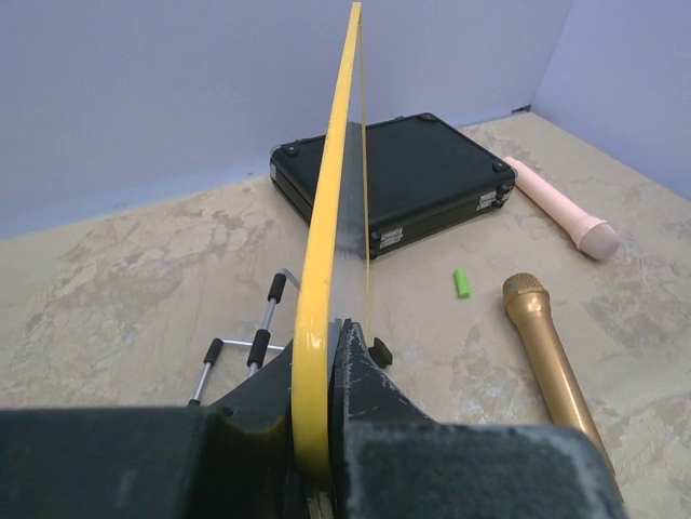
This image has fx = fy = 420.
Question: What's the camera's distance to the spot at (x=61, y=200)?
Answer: Estimated at 52.0 cm.

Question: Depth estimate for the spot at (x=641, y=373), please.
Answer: The camera is 44.7 cm from the spot at (x=641, y=373).

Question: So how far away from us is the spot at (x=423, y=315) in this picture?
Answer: It's 47.3 cm away.

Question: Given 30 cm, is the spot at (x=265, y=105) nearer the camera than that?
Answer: No.

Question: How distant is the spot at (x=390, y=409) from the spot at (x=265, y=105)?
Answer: Around 58.6 cm, point to point.

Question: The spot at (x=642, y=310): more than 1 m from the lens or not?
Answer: No.

